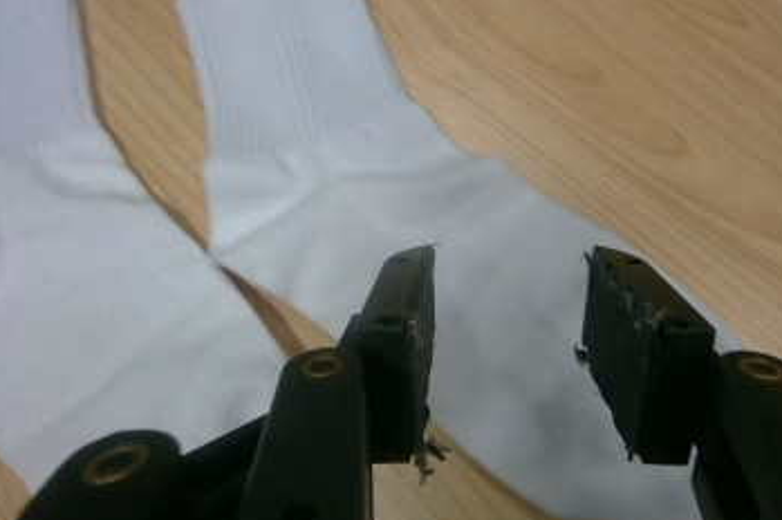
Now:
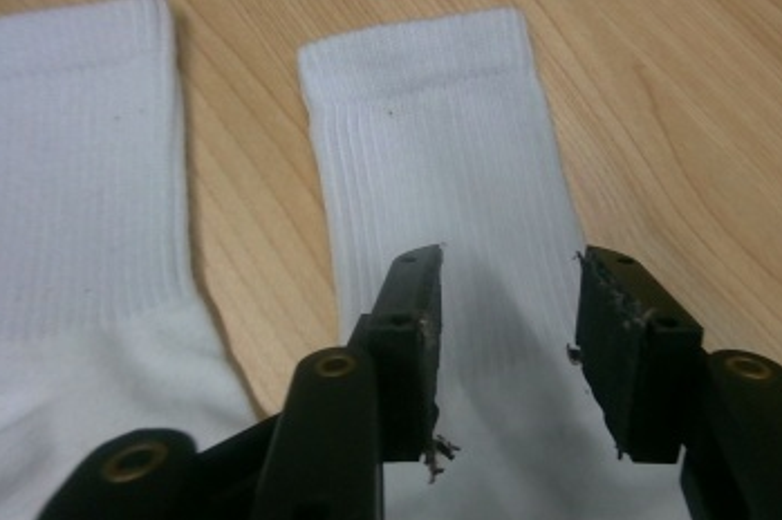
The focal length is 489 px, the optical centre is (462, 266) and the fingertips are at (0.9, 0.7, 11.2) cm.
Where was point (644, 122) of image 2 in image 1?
out of view
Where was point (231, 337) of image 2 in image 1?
[131, 153]
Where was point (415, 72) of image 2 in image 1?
out of view
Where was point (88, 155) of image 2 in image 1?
[4, 44]
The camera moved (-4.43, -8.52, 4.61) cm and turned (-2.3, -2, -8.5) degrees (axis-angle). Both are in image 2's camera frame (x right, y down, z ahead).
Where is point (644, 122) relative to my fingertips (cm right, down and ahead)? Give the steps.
Match in image 1: out of view, so can't triangulate
Depth ≈ 15.3 cm
Right of the camera = (x - centre x) * depth / focal length = (644 - 462) * 15.3 / 489 = 5.7 cm
Down from the camera = (y - centre y) * depth / focal length = (122 - 266) * 15.3 / 489 = -4.5 cm
Offset = (right, down, depth) - fingertips = (5.7, -4.5, 15.3) - (0.9, 0.7, 11.2) = (4.8, -5.2, 4.1) cm
Would closing now pinch that exact spot? no
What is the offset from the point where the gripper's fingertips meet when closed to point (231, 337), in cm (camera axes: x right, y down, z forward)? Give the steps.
Match in image 1: (131, 153)
Lens distortion: small
Without the rotation = (131, 153) rotated by (2.3, 2, 8.5) degrees = (173, 89)
Shift in y = 89 - 337 = -248 px
Pixels from centre = 89 - 266 = -177 px
Depth = (focal length * move down - pixels from centre * move ahead) / shift = (489 * (-8.52) - (-177) * 4.61) / (-248) = (-4166.28 - (-815.97)) / (-248) = -3350.31 / (-248) = 13.5 cm
Right of the camera = (x - centre x) * depth / focal length = (231 - 462) * 13.5 / 489 = -6.4 cm
Down from the camera = (y - centre y) * depth / focal length = (337 - 266) * 13.5 / 489 = 2.0 cm
Offset = (right, down, depth) - fingertips = (-6.4, 2.0, 13.5) - (0.9, 0.7, 11.2) = (-7.3, 1.3, 2.3) cm
Would closing now pinch that exact spot? no
